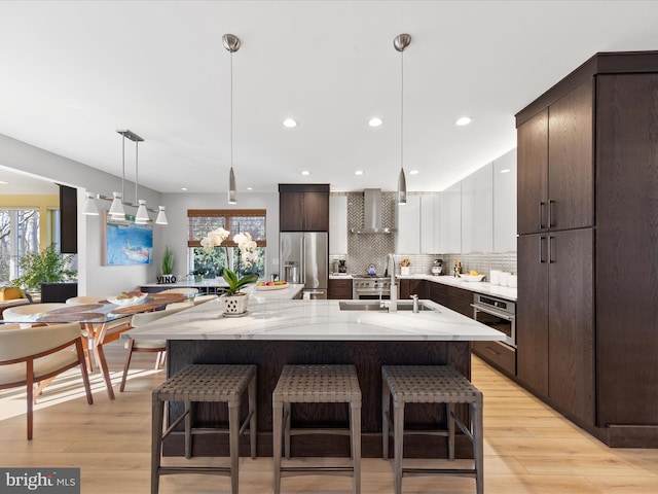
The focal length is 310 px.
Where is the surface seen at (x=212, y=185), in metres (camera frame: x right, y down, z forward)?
(-2.14, -1.12, 5.78)

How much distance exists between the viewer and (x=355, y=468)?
1.51 m

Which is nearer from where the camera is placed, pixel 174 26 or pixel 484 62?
pixel 174 26

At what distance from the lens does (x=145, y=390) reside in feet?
9.61

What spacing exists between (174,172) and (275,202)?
6.86ft

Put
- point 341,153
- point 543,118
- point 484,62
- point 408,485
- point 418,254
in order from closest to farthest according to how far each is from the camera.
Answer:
point 408,485, point 484,62, point 543,118, point 341,153, point 418,254

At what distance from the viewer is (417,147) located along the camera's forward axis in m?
3.72

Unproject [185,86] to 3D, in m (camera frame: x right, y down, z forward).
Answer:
(-1.08, -1.21, 2.37)

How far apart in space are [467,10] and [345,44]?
67 cm

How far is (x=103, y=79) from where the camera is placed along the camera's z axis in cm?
227

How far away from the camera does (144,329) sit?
64.7 inches

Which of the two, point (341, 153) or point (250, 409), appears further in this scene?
point (341, 153)

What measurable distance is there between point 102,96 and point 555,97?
354cm

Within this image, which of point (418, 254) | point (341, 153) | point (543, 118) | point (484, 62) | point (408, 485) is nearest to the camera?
point (408, 485)

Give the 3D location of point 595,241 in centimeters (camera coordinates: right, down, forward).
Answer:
(176, -4, 208)

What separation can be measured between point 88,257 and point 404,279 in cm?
495

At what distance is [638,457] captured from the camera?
1943mm

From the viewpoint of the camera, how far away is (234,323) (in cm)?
183

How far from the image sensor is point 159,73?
2189mm

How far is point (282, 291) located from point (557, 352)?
268 centimetres

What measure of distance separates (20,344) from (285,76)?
258 centimetres

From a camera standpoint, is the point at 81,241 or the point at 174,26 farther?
the point at 81,241

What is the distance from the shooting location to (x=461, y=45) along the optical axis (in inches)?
75.5
